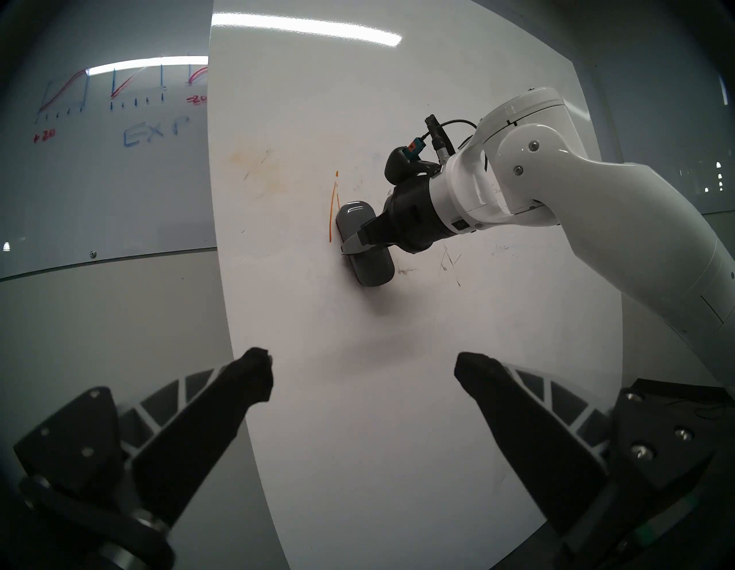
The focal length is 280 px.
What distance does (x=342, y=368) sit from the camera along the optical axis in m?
0.403

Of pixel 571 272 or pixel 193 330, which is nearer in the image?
pixel 193 330

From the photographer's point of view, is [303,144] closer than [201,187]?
Yes

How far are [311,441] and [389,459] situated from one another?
0.144 meters

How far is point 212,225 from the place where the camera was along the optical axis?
57.8cm

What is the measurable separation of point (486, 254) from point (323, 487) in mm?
497

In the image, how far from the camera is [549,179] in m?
0.180

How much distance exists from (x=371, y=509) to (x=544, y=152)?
0.529 metres

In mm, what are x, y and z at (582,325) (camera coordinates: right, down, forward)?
(602, 116, 708)

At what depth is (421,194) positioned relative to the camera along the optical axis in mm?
286

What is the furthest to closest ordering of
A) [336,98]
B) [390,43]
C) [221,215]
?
[390,43] → [336,98] → [221,215]

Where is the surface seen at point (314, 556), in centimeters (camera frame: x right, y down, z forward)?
(-8.0, 43.1, 36.5)

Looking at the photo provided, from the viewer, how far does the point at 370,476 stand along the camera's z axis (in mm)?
415

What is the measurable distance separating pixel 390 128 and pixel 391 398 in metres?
0.445

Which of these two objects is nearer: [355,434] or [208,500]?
[355,434]

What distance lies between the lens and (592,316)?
2.422 ft

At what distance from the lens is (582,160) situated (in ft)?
0.529

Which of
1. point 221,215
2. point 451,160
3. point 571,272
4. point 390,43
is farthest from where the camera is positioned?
point 571,272

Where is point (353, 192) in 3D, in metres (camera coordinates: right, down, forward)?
(-0.017, -0.138, 0.421)

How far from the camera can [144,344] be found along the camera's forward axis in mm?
517

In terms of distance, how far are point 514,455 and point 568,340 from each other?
0.780 metres

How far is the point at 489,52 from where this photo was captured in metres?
0.580

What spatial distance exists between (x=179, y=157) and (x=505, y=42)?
86.0 cm
